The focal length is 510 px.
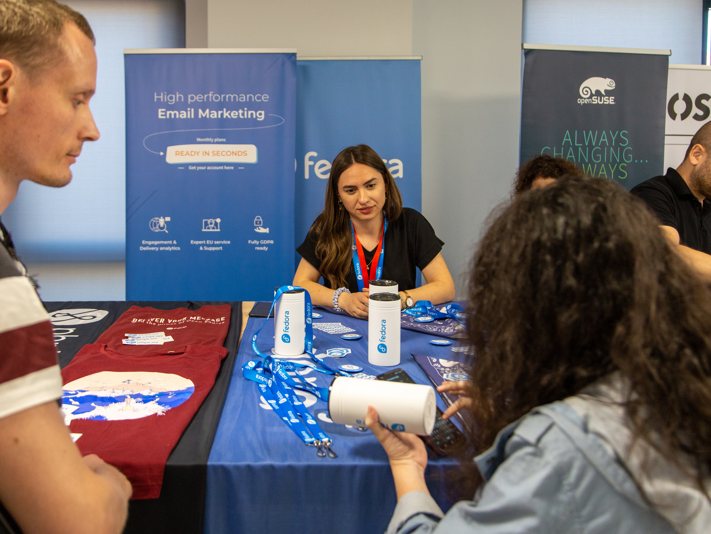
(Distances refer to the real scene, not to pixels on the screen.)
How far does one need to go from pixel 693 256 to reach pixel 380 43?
2395 mm

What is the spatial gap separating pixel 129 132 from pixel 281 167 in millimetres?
1022

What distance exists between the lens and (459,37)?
3916 mm

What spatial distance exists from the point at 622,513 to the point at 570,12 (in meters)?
4.45

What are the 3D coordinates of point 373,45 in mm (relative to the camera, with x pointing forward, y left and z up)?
(3604, -125, 1566)

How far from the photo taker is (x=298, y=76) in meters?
3.48

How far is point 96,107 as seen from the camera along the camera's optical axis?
3.93 metres

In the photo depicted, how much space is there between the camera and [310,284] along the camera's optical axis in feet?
7.59

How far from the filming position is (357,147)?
2.60 m

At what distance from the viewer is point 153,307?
205cm

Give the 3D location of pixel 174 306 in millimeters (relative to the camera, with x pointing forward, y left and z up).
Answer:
(2105, 756, -167)

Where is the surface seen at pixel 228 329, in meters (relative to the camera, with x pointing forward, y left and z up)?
(1.80, 0.45, -0.22)

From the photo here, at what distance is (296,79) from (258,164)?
1.99 ft

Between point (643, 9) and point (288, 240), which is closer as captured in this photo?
point (288, 240)

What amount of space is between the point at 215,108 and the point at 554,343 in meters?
3.07

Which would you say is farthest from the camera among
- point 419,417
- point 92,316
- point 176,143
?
point 176,143

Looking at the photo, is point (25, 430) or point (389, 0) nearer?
point (25, 430)

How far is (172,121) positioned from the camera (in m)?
3.31

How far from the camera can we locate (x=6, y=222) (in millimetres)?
4067

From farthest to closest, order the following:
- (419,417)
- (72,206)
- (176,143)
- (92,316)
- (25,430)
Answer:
(72,206) > (176,143) > (92,316) > (419,417) > (25,430)

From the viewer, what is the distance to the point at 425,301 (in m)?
2.13

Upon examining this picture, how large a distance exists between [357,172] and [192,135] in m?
1.42

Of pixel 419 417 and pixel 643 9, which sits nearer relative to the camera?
pixel 419 417
